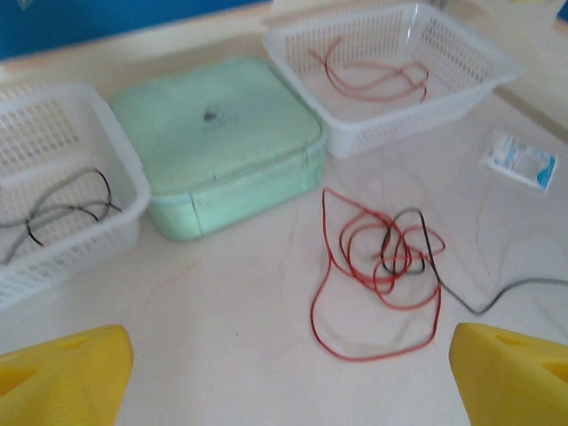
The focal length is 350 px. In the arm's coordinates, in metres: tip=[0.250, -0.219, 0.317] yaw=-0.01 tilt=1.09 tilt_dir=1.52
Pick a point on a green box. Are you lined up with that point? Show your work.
Green box: at (213, 133)
Where the gripper would land, going straight down: below the image
Error right in the image ≈ -0.081 m
Error up in the image ≈ 0.322 m
Image right, in the arm's axes = (cos(yaw), sin(yaw)) = (cos(-0.01), sin(-0.01)) = (1.000, -0.010)
Image up, in the arm's axes = (-sin(yaw), cos(yaw)) = (0.010, 1.000)
Move = error right × image right + error up × image up = -0.081 × (1.000, -0.010) + 0.322 × (0.010, 1.000) = (-0.078, 0.323) m
Goal = tip + move = (0.250, -0.219) + (-0.078, 0.323) = (0.172, 0.104) m
Length of the move = √((-0.078)² + 0.323²) = 0.332 m
Lined up (within 0.02 m)? 0.332 ≥ 0.02, so no
